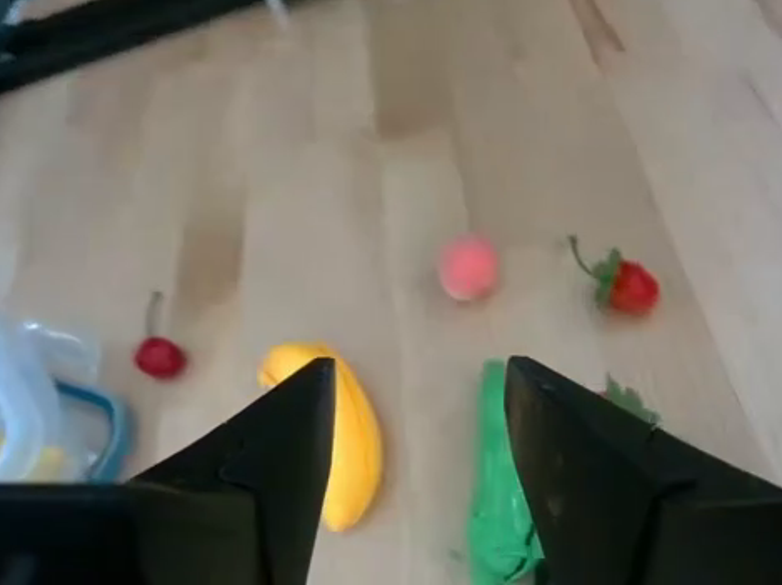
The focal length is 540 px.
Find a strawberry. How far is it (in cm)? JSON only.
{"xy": [631, 285], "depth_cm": 24.0}
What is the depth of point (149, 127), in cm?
43.3
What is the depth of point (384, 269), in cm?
30.4
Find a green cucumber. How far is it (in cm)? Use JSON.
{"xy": [497, 484], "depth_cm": 21.0}
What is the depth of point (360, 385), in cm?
27.3
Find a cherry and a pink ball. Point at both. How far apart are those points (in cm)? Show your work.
Cherry: at (159, 359), depth ≈ 29.9 cm
Pink ball: at (467, 270), depth ≈ 26.5 cm
Difference across the image ≈ 17.2 cm
Depth difference = 29.9 - 26.5 = 3.4 cm
Distance = √(difference across the image² + depth difference²) = √(17.2² + 3.4²) = 17.5 cm
